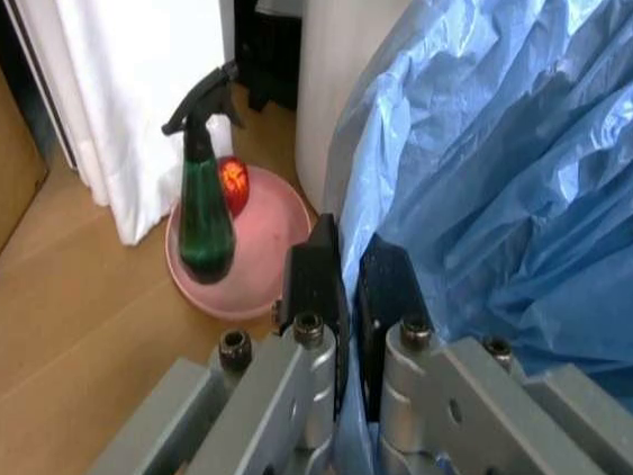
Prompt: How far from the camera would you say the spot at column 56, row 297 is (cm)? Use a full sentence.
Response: The estimated depth of the spot at column 56, row 297 from the camera is 49.5 cm.

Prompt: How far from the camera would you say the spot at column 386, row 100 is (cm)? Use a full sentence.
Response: The estimated depth of the spot at column 386, row 100 from the camera is 11.5 cm.

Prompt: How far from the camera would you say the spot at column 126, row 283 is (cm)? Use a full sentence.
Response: The estimated depth of the spot at column 126, row 283 from the camera is 51.9 cm.

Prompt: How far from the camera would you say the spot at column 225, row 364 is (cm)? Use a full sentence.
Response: The estimated depth of the spot at column 225, row 364 from the camera is 8.9 cm.

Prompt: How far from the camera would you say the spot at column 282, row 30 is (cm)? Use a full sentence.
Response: The estimated depth of the spot at column 282, row 30 from the camera is 74.7 cm.

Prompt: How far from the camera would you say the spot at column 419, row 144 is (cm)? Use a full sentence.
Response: The estimated depth of the spot at column 419, row 144 from the camera is 17.2 cm.

